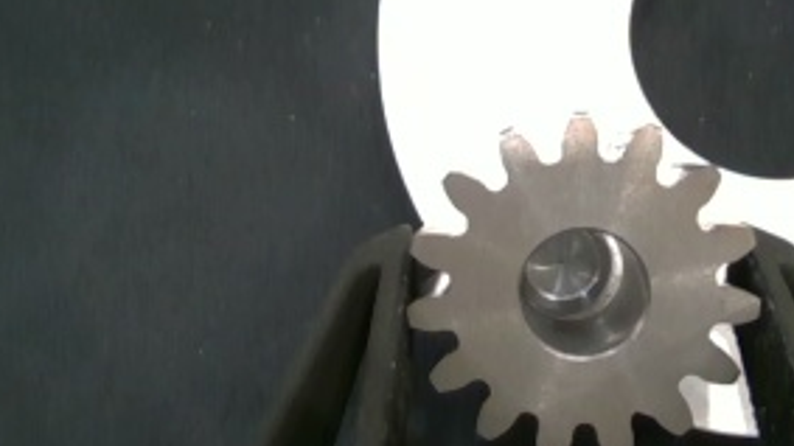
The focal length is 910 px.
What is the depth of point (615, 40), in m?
0.16
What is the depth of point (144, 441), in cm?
17.1
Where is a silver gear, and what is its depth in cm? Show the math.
Location: (576, 371)
Opposite edges: (584, 119), (584, 422)
Size in pixels = 422 - 119 = 303 px
Actual size ≈ 3.5 cm
Depth = focal length * actual size / size in pixels = 910 * 3.5 / 303 = 10.5 cm
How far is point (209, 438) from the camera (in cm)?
17.0
